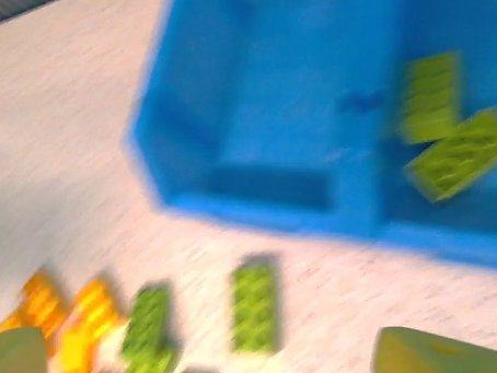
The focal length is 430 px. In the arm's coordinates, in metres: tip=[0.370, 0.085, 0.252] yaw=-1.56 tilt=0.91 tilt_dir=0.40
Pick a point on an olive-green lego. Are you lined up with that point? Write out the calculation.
Olive-green lego: pixel (489, 136)
Where the gripper would land if lowered vertically: (361, 346)
Gap right in the picture ≈ 0.100 m
Gap up in the picture ≈ 0.128 m
Picture right, in the arm's axes = (cos(yaw), sin(yaw)) = (cos(-1.56), sin(-1.56)) = (0.011, -1.000)
Picture up, in the arm's axes = (-sin(yaw), cos(yaw)) = (1.000, 0.011)
Move = gap right * picture right + gap up * picture up = 0.100 * (0.011, -1.000) + 0.128 * (1.000, 0.011) = (0.129, -0.099) m
Goal = tip + move = (0.370, 0.085) + (0.129, -0.099) = (0.499, -0.014) m
Length of the move = sqrt(0.129^2 + (-0.099)^2) = 0.163 m
Lined up (within 0.02 m)? 0.163 >= 0.02, so no
